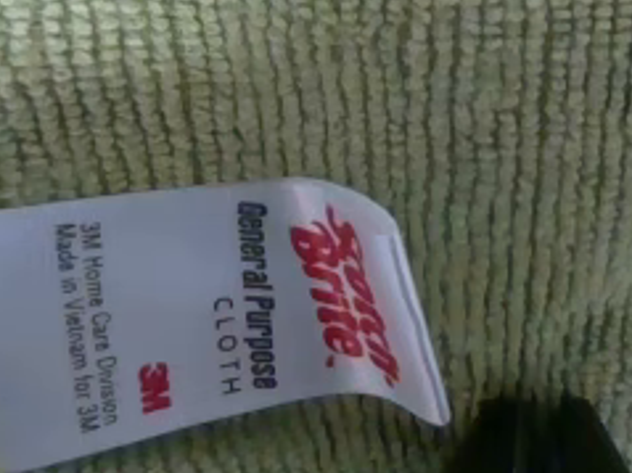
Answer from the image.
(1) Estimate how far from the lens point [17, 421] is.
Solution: It's about 3.5 inches away.
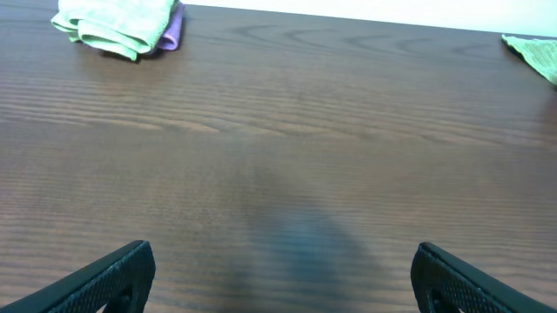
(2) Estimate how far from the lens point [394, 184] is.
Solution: It's about 11.3 inches away.
